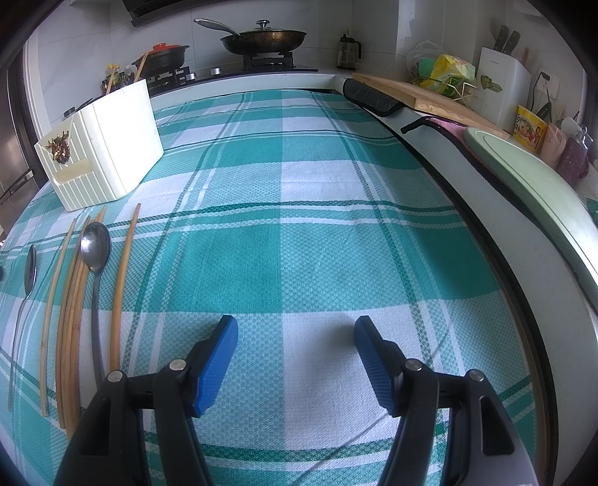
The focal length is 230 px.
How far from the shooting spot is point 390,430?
0.083 meters

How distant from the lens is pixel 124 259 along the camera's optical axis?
15.2 centimetres

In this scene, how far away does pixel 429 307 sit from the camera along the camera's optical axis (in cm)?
12.6

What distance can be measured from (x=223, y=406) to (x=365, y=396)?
0.235ft

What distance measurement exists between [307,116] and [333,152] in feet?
0.524

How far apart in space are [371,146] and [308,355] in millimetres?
273

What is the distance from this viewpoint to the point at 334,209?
18.5 centimetres

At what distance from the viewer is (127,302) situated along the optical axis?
0.423 feet

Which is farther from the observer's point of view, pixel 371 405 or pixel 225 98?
pixel 225 98

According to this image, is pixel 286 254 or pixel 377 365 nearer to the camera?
pixel 377 365

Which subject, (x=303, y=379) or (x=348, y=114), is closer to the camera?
(x=303, y=379)

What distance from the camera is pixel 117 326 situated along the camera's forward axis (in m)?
0.116

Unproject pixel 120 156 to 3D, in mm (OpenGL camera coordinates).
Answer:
(-197, 115, -185)

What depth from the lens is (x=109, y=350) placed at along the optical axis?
0.106m

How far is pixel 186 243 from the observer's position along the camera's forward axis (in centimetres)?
16.3

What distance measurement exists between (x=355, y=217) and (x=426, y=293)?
0.269 feet

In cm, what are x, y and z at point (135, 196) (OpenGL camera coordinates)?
(-18.4, 7.1, -21.2)

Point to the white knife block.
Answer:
(501, 88)
